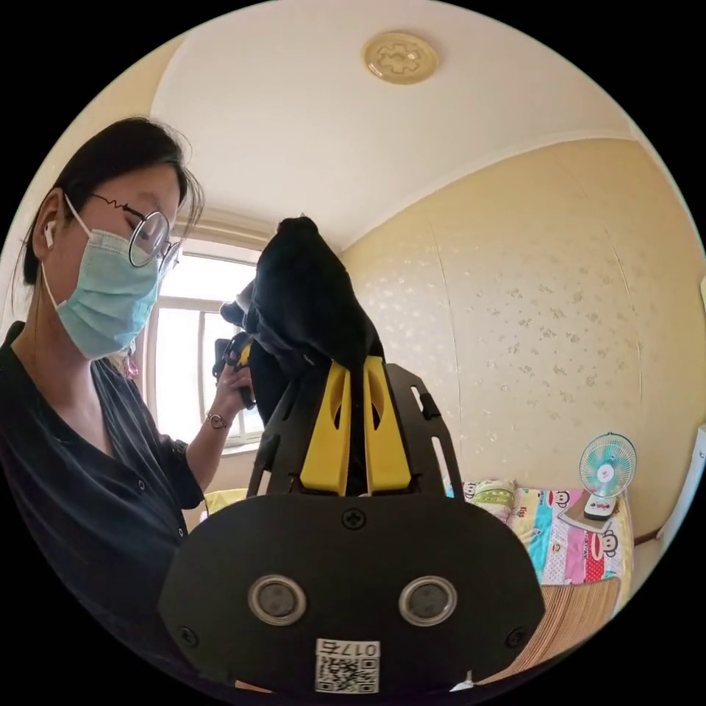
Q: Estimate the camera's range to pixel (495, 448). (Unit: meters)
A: about 1.066 m
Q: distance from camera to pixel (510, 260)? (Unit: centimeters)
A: about 99.8 cm
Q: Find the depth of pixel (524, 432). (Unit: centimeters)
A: about 93.5 cm
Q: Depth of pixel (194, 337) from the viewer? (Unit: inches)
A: about 62.5 in
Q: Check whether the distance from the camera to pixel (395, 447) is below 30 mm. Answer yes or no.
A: no
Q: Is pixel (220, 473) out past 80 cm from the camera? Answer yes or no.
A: yes
